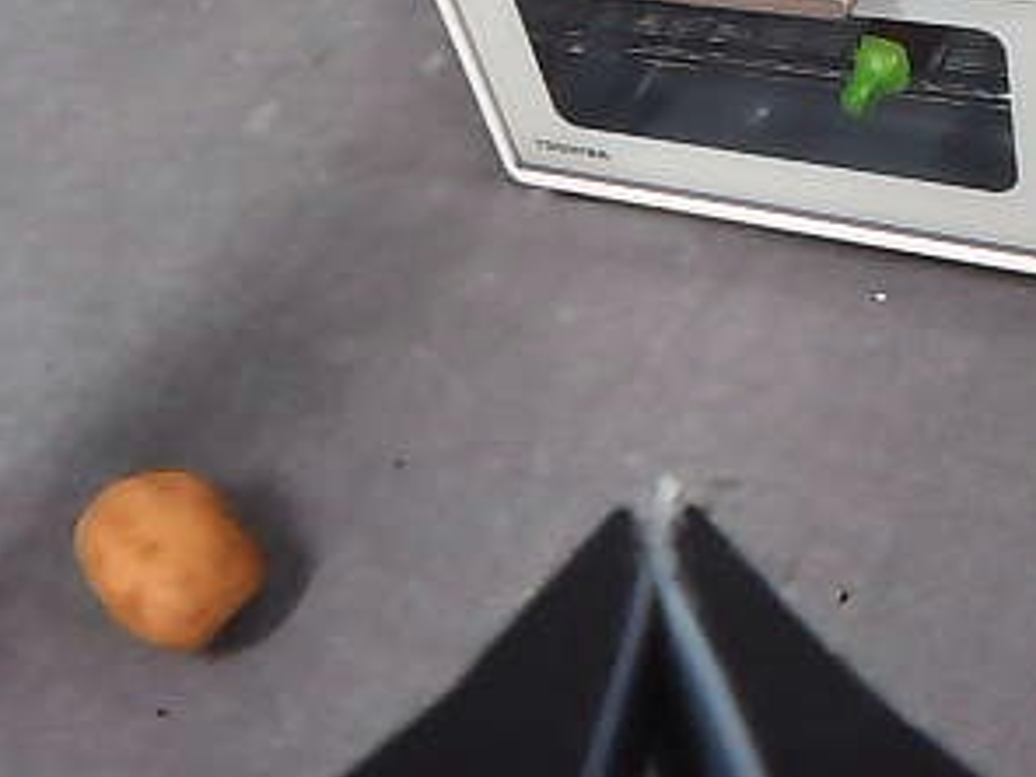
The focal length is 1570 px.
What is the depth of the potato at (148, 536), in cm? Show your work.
True span ≈ 7.7 cm
Endpoints: (103, 491), (229, 617)
Apparent span = √((229 − 103)² + (617 − 491)²) = 178 px
Distance = focal length × true span / apparent span = 1570 × 7.7 / 178 = 67.9 cm
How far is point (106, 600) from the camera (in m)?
0.644
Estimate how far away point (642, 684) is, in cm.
11.3
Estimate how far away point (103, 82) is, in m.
0.962
